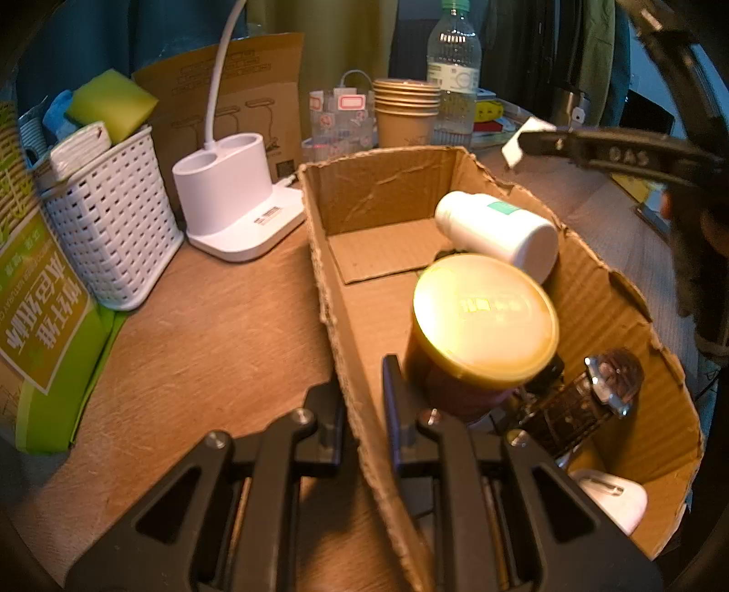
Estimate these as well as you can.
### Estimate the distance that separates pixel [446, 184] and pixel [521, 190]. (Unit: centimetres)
Close to 7.7 centimetres.

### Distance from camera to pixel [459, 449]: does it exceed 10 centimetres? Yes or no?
No

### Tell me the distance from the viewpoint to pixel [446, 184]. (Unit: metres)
0.208 metres from the camera.

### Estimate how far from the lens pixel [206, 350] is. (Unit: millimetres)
It's 147 millimetres away.

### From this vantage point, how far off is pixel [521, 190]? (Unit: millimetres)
About 141 millimetres.

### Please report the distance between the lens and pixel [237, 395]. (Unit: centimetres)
I'd say 13.0 centimetres.

